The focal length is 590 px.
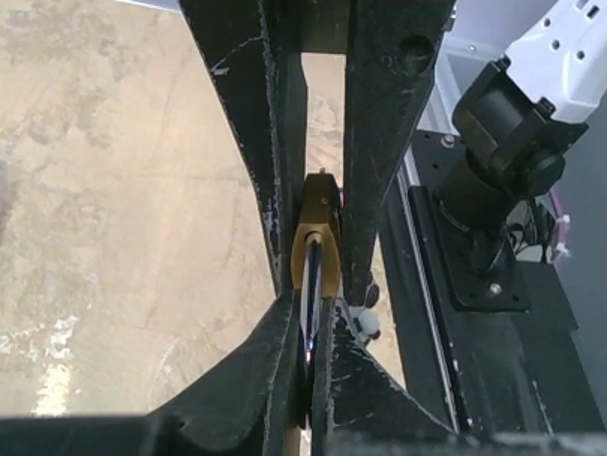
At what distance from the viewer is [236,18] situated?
0.394ft

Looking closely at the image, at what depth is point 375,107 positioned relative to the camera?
0.130 metres

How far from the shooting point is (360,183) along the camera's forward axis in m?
0.142

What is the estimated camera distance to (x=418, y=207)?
513 mm

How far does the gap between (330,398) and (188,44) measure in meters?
0.544

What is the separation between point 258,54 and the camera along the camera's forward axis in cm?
12.6

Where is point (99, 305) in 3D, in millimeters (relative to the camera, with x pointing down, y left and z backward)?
(49, 130, -386)

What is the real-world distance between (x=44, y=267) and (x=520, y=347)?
34.8 centimetres

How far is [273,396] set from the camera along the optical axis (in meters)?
0.086

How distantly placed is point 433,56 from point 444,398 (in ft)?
1.118

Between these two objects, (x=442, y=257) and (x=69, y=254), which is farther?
(x=442, y=257)

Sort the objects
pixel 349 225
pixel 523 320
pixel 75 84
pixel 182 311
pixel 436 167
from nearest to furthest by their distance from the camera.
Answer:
pixel 349 225 < pixel 182 311 < pixel 523 320 < pixel 75 84 < pixel 436 167

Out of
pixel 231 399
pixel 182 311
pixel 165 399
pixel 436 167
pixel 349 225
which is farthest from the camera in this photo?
pixel 436 167

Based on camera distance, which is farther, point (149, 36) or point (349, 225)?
point (149, 36)

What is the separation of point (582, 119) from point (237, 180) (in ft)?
0.877

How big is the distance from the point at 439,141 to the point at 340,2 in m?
0.437

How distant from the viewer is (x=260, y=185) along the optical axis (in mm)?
149

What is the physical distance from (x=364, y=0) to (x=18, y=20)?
1.699 feet

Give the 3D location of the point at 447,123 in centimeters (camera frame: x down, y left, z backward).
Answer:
(-10.9, -15.1, -60.1)

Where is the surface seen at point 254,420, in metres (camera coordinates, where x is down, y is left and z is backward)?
(0.024, 0.006, -0.074)

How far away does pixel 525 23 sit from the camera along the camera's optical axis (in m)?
0.700

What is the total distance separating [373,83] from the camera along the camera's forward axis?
12.7 cm

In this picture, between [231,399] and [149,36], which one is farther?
[149,36]
